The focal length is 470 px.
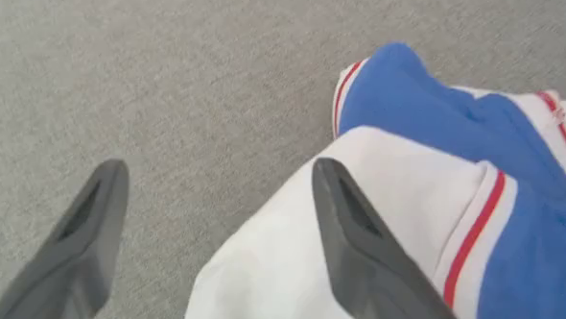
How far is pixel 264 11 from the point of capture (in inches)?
10.67

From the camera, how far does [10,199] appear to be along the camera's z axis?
0.695ft

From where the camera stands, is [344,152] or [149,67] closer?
[344,152]

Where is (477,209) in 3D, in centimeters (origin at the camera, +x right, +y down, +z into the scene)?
(7.6, 2.0, 19.7)

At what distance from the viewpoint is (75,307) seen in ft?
0.241

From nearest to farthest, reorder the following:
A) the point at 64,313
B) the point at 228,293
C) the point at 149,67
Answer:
the point at 64,313
the point at 228,293
the point at 149,67

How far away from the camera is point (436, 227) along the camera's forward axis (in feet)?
0.635

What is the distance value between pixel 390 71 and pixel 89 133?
0.148 meters

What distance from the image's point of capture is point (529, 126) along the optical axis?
21.4cm

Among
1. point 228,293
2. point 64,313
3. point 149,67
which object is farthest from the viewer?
point 149,67

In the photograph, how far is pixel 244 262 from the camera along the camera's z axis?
178 mm

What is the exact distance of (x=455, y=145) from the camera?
0.699 feet

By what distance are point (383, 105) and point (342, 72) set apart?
0.147 ft

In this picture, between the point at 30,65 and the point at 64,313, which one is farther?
the point at 30,65

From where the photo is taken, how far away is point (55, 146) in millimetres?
226

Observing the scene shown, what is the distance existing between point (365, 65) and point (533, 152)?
80 millimetres

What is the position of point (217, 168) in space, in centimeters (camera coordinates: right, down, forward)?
(-3.1, 0.4, 22.2)

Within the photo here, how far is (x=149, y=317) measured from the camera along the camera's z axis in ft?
0.634

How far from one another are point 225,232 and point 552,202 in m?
0.135

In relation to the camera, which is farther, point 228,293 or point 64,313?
point 228,293

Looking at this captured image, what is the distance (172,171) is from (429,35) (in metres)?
0.160

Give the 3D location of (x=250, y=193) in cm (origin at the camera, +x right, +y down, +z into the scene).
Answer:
(-1.5, 1.5, 21.8)

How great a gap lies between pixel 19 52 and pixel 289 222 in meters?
0.193
